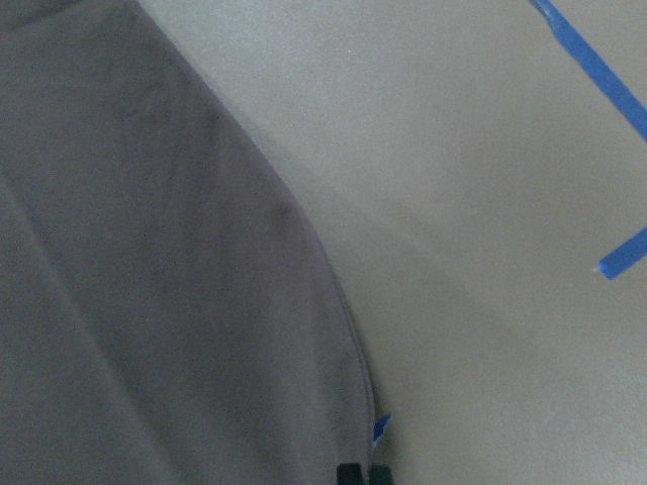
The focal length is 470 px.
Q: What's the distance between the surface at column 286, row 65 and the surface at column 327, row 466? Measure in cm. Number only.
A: 19.0
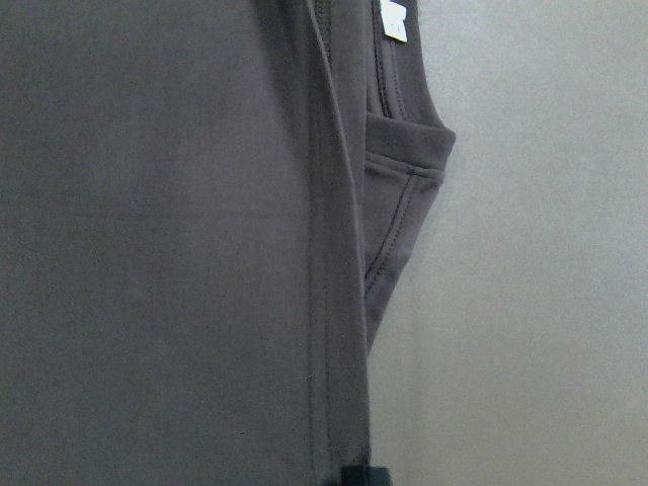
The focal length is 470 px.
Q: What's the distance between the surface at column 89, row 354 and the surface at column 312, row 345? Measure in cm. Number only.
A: 8.2
